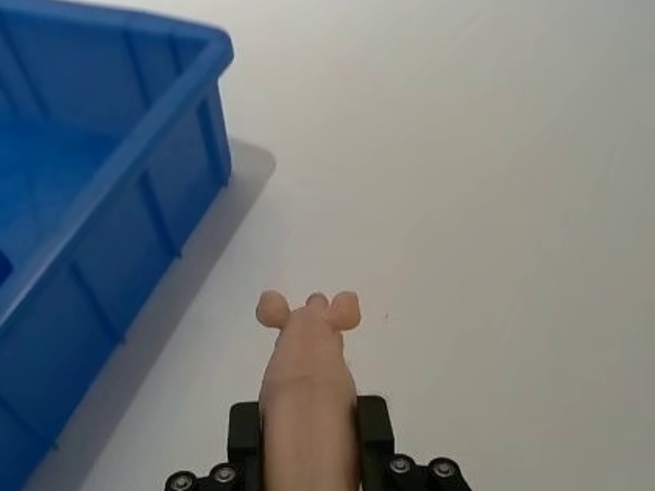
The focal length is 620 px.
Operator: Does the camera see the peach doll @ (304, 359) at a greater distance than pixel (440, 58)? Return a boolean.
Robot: false
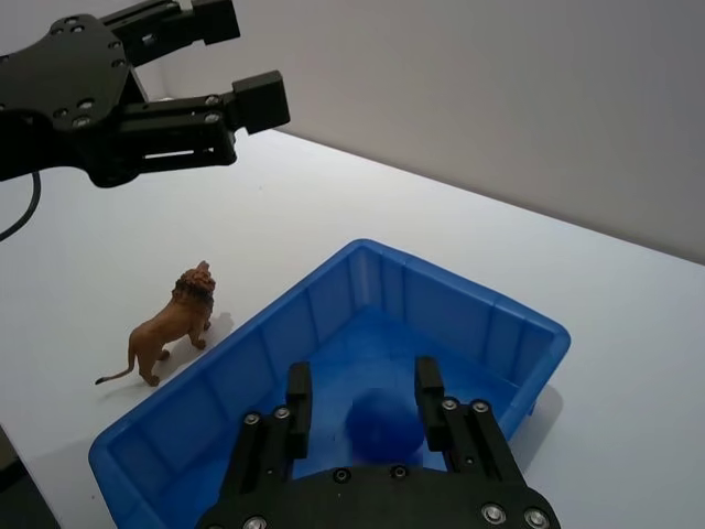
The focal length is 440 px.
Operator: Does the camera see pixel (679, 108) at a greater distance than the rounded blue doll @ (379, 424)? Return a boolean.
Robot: true
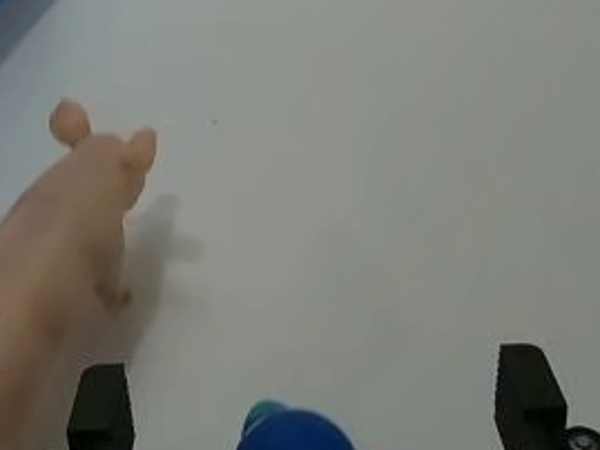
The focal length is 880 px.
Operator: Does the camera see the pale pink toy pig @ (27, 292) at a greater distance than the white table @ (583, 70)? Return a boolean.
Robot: false
